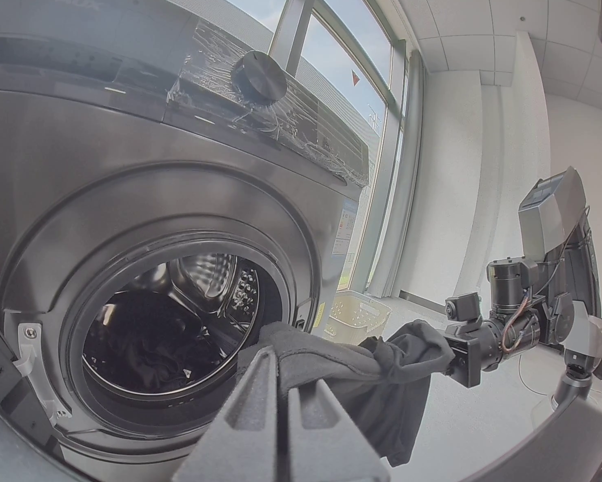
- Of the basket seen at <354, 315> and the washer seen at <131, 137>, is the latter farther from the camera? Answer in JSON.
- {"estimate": false}
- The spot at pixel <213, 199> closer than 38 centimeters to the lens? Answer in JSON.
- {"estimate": true}
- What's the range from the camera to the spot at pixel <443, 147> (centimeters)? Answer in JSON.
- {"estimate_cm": 198.7}
